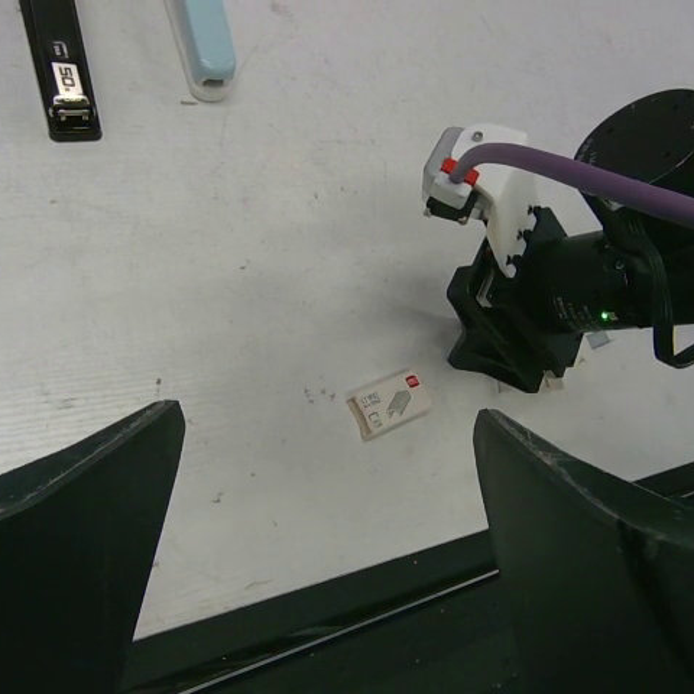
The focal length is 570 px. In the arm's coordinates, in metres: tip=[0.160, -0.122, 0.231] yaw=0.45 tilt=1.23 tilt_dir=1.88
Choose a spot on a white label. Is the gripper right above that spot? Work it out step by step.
White label: at (64, 71)
Spot straight below the gripper: (206, 485)
Offset right in the image ~ -0.113 m
Offset up in the image ~ 0.239 m
Image right, in the arm's axes = (cos(yaw), sin(yaw)) = (cos(0.45), sin(0.45)) = (0.900, 0.435)
Image up, in the arm's axes = (-sin(yaw), cos(yaw)) = (-0.435, 0.900)
Move = offset right * image right + offset up * image up = -0.113 * (0.900, 0.435) + 0.239 * (-0.435, 0.900) = (-0.206, 0.166) m
Goal = tip + move = (0.160, -0.122) + (-0.206, 0.166) = (-0.046, 0.044) m
Distance to move = sqrt((-0.206)**2 + 0.166**2) = 0.265 m
Lined up (within 0.02 m)? 0.265 >= 0.02, so no
